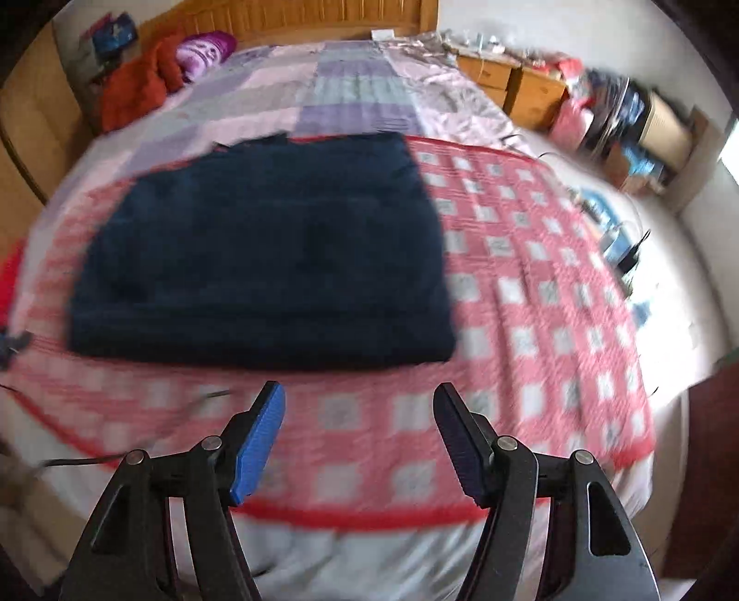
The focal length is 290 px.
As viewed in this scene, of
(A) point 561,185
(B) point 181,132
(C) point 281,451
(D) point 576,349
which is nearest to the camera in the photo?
(C) point 281,451

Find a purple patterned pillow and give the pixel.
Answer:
(202, 48)

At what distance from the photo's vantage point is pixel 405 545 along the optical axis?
230 millimetres

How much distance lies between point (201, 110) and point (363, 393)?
1139mm

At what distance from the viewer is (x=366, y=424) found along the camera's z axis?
0.957ft

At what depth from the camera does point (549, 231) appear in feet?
1.48

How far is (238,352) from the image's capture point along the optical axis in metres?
0.29

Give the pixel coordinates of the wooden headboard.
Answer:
(323,18)

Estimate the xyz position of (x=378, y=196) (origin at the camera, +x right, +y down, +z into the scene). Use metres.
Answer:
(0.023, -0.163, 0.379)

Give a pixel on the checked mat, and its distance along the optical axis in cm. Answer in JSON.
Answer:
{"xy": [530, 296], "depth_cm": 37.8}

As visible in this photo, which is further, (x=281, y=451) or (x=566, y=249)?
(x=566, y=249)

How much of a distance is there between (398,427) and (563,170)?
199.3 centimetres

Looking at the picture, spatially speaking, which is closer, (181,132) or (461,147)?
(461,147)

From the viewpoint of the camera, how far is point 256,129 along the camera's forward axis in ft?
2.03

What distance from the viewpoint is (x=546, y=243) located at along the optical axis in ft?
1.42

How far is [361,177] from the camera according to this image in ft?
1.29

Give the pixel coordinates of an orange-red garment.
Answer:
(138, 83)

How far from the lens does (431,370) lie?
321 millimetres

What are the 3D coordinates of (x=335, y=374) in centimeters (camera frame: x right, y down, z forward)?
(-3.0, 7.0, 31.5)

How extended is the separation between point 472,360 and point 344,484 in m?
0.21

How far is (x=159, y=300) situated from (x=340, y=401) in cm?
26.6
